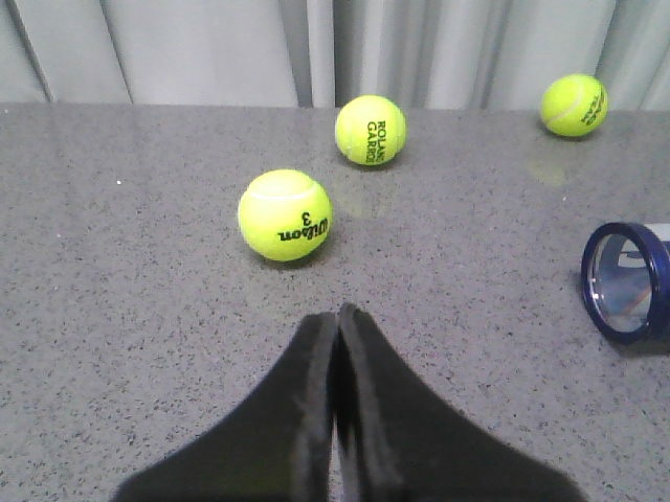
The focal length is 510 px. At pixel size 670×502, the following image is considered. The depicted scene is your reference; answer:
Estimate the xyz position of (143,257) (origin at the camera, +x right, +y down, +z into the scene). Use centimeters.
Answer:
(-14.7, 2.3, 39.4)

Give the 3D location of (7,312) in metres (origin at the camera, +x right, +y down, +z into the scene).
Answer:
(-0.221, 0.057, 0.349)

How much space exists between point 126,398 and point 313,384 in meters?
0.251

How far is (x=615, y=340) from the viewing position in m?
0.329

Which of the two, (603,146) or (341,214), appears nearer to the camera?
(341,214)

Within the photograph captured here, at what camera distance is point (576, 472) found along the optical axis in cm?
26.4

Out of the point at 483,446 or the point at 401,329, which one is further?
the point at 401,329

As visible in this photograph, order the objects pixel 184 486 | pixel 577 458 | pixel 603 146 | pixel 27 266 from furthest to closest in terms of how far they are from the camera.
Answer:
pixel 603 146, pixel 27 266, pixel 577 458, pixel 184 486

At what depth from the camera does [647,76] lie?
0.610m

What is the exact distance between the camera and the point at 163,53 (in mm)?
583

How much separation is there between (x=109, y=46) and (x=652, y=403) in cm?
59.8

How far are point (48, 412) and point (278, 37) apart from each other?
43.3 centimetres

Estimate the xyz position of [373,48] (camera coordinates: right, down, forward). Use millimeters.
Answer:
(42, -202, 581)

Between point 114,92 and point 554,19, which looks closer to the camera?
point 554,19

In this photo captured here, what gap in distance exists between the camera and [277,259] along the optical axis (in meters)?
0.376

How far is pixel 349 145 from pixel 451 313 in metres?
0.197

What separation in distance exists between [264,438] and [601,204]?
0.462m

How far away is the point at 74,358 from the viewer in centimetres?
31.9

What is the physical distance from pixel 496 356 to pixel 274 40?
0.415 metres

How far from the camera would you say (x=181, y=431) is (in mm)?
280

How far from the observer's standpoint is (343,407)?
0.326 ft

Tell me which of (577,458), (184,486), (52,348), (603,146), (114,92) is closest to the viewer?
(184,486)

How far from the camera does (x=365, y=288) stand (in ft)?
1.214
